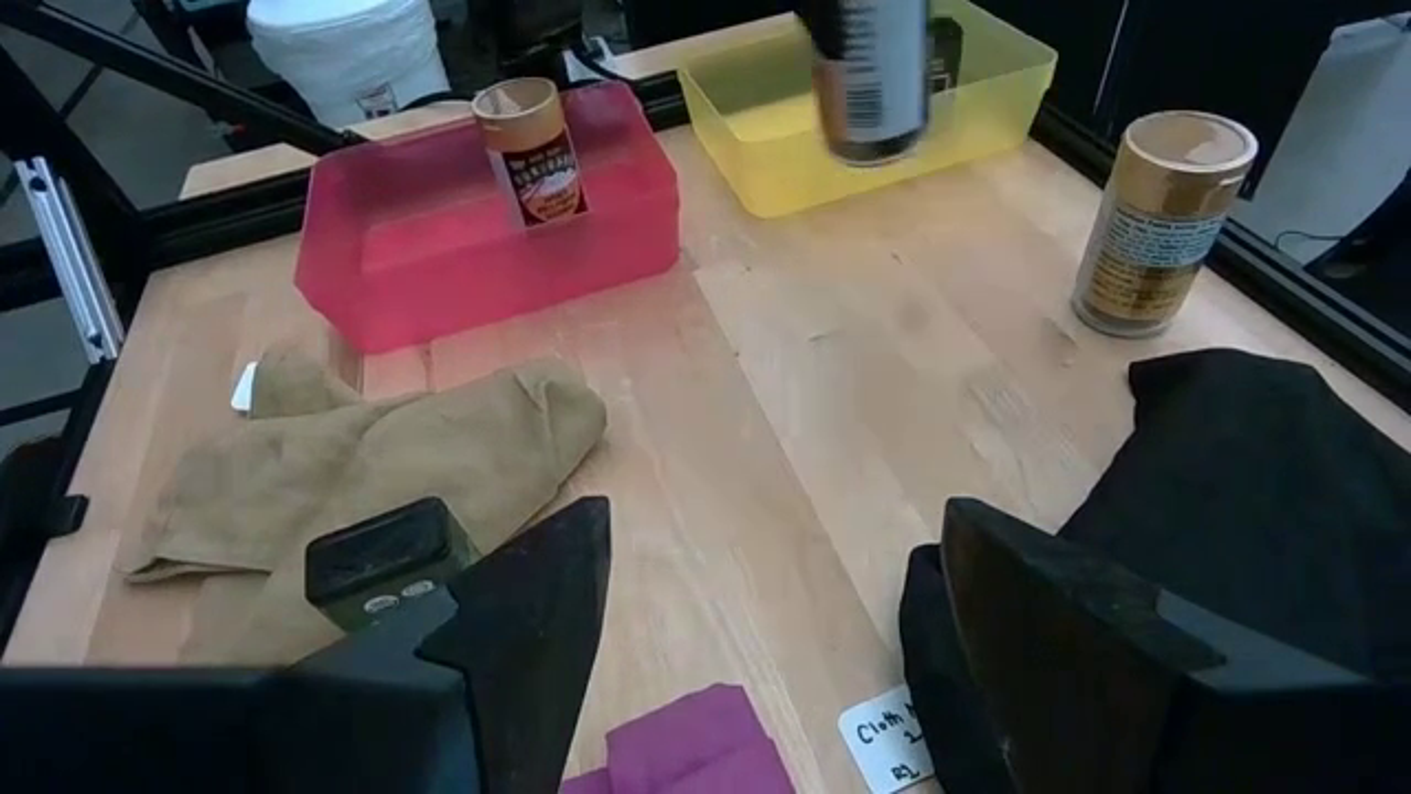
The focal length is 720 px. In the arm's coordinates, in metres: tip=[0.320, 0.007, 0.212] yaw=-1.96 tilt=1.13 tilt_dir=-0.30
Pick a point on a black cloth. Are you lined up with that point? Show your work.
Black cloth: pixel (1246, 506)
Spot straight below the gripper: below the picture
Error right in the picture ≈ 0.181 m
Error up in the picture ≈ 0.111 m
Picture right, in the arm's axes = (cos(yaw), sin(yaw)) = (cos(-1.96), sin(-1.96)) = (-0.379, -0.925)
Picture up, in the arm's axes = (-sin(yaw), cos(yaw)) = (0.925, -0.379)
Move = error right × picture right + error up × picture up = 0.181 × (-0.379, -0.925) + 0.111 × (0.925, -0.379) = (0.034, -0.209) m
New position = tip + move = (0.320, 0.007) + (0.034, -0.209) = (0.354, -0.202) m
Length of the move = √(0.034² + (-0.209)²) = 0.212 m
Lined up (within 0.02 m)? 0.212 ≥ 0.02, so no
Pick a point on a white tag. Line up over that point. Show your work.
White tag: pixel (878, 726)
Spot straight below the gripper: below the picture
Error right in the picture ≈ 0.019 m
Error up in the picture ≈ 0.043 m
Picture right, in the arm's axes = (cos(yaw), sin(yaw)) = (cos(-1.96), sin(-1.96)) = (-0.379, -0.925)
Picture up, in the arm's axes = (-sin(yaw), cos(yaw)) = (0.925, -0.379)
Move = error right × picture right + error up × picture up = 0.019 × (-0.379, -0.925) + 0.043 × (0.925, -0.379) = (0.033, -0.034) m
New position = tip + move = (0.320, 0.007) + (0.033, -0.034) = (0.353, -0.027) m
Length of the move = √(0.033² + (-0.034)²) = 0.047 m
Lined up before the move (within 0.02 m)? 0.047 ≥ 0.02, so no
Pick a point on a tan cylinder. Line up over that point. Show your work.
Tan cylinder: pixel (1187, 153)
Spot straight below the gripper: below the picture
Error right in the picture ≈ 0.206 m
Error up in the picture ≈ 0.272 m
Picture right, in the arm's axes = (cos(yaw), sin(yaw)) = (cos(-1.96), sin(-1.96)) = (-0.379, -0.925)
Picture up, in the arm's axes = (-sin(yaw), cos(yaw)) = (0.925, -0.379)
Move = error right × picture right + error up × picture up = 0.206 × (-0.379, -0.925) + 0.272 × (0.925, -0.379) = (0.174, -0.294) m
New position = tip + move = (0.320, 0.007) + (0.174, -0.294) = (0.494, -0.287) m
Length of the move = √(0.174² + (-0.294)²) = 0.342 m
Lined up before the move (within 0.02 m)? 0.342 ≥ 0.02, so no
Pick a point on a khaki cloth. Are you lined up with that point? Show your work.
Khaki cloth: pixel (331, 459)
Spot straight below the gripper: below the picture
Error right in the picture ≈ -0.255 m
Error up in the picture ≈ 0.182 m
Picture right, in the arm's axes = (cos(yaw), sin(yaw)) = (cos(-1.96), sin(-1.96)) = (-0.379, -0.925)
Picture up, in the arm's axes = (-sin(yaw), cos(yaw)) = (0.925, -0.379)
Move = error right × picture right + error up × picture up = -0.255 × (-0.379, -0.925) + 0.182 × (0.925, -0.379) = (0.265, 0.167) m
New position = tip + move = (0.320, 0.007) + (0.265, 0.167) = (0.585, 0.174) m
Length of the move = √(0.265² + 0.167²) = 0.313 m
Lined up (within 0.02 m)? 0.313 ≥ 0.02, so no
